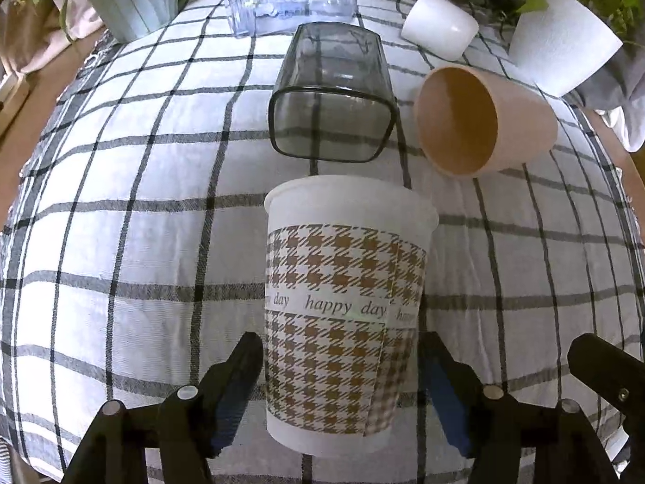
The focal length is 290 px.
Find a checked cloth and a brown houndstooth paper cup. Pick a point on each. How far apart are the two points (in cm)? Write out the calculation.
Checked cloth: at (130, 267), depth ≈ 13.4 cm
Brown houndstooth paper cup: at (349, 242), depth ≈ 8.5 cm
Gap across the image ≈ 12.6 cm
Depth gap = 13.4 - 8.5 = 4.9 cm
Total distance = √(gap across the image² + depth gap²) = √(12.6² + 4.9²) = 13.5 cm
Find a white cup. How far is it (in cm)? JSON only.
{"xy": [429, 31], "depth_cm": 20.2}
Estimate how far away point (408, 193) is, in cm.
9.0
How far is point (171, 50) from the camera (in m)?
0.195
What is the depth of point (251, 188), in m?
0.158
